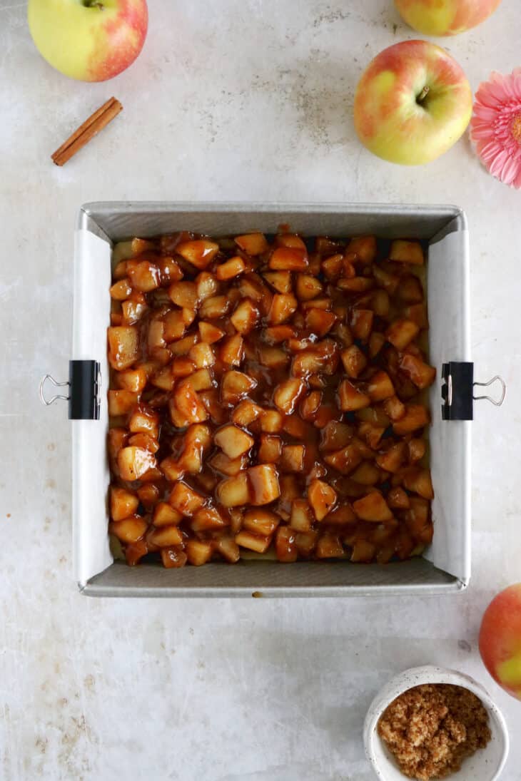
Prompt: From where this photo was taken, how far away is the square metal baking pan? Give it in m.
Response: 0.616

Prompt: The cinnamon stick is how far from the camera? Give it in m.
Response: 0.676

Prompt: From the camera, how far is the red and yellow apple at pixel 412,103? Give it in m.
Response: 0.627

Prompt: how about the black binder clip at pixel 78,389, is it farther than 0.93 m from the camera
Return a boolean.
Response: false

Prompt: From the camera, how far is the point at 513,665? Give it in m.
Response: 0.636

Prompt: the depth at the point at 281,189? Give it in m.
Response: 0.678

